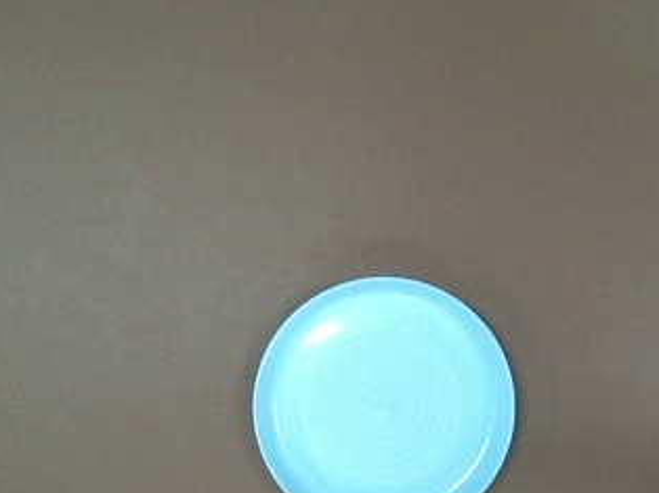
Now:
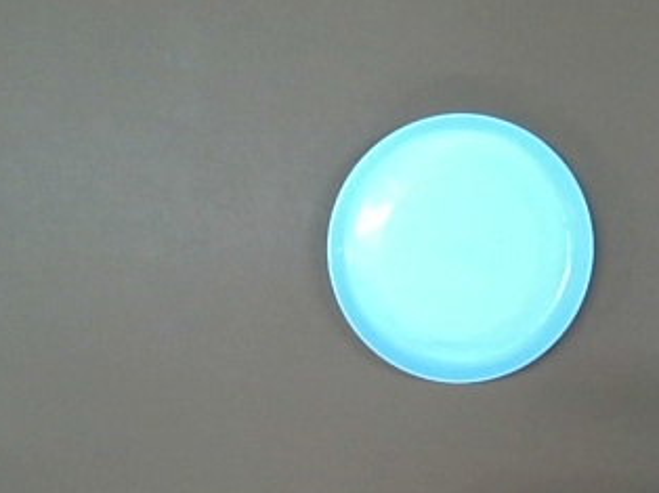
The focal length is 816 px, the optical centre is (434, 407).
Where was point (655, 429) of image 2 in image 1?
out of view
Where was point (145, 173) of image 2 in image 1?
[77, 308]
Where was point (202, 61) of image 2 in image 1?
[143, 206]
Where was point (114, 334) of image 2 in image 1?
[29, 465]
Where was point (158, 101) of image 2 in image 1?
[96, 240]
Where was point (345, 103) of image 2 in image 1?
[281, 256]
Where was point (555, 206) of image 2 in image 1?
[480, 369]
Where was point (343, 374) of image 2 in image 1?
out of view
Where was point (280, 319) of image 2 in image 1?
[201, 461]
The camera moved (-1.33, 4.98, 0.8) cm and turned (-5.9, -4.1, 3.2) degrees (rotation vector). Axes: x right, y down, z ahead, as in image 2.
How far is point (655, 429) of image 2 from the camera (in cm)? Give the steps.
Match in image 1: out of view, so can't triangulate
Depth ~ 60.2 cm
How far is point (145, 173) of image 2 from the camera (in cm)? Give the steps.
Match in image 1: (77, 308)
Lens distortion: small
With the camera's turn undone = (77, 308) rotated by (5.9, 4.1, -3.2) degrees = (132, 244)
Shift in y = 244 - 173 = 71 px
Pixels from centre = 244 - 407 = -163 px
Depth = (focal length * move down - pixels from centre * move ahead) / shift = (816 * 4.98 - (-163) * 0.8) / 71 = (4063.68 - (-130.4)) / 71 = 4194.08 / 71 = 59.1 cm
